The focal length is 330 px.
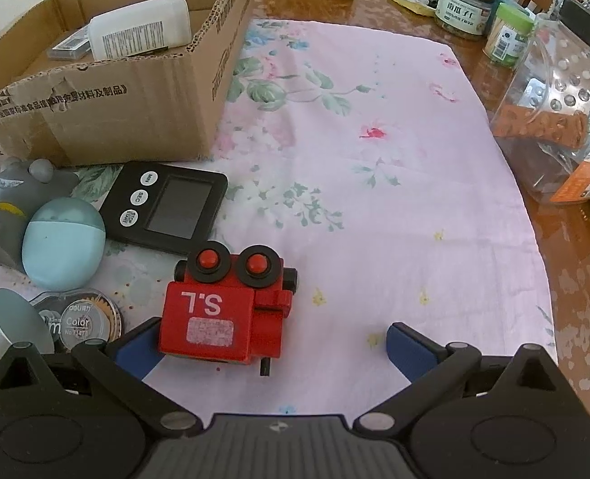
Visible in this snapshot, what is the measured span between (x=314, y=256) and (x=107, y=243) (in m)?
0.11

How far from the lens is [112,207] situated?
16.8cm

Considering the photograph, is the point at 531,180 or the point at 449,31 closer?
the point at 531,180

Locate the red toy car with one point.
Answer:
[222,315]

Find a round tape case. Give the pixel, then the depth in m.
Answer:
(82, 322), 0.133 m

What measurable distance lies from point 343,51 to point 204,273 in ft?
0.84

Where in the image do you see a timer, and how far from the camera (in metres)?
[166,207], 0.170 metres

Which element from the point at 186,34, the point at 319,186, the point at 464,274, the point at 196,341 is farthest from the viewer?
the point at 186,34

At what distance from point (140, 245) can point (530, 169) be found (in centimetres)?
26.6

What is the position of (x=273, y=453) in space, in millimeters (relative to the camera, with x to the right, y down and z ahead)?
(-3, 35, 47)

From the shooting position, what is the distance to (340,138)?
21.5 centimetres

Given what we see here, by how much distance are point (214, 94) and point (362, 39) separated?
8.04 inches

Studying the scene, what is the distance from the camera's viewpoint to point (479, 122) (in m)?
0.24

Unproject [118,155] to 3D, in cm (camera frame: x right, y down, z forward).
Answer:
(-10.6, -5.2, 18.0)

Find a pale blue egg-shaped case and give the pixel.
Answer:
[62,248]

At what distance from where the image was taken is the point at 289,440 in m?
0.05

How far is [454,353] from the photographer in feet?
0.28

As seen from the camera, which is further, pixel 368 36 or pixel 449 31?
pixel 449 31

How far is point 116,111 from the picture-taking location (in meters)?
0.15

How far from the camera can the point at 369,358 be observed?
0.475ft

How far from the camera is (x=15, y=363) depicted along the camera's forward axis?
0.202 ft
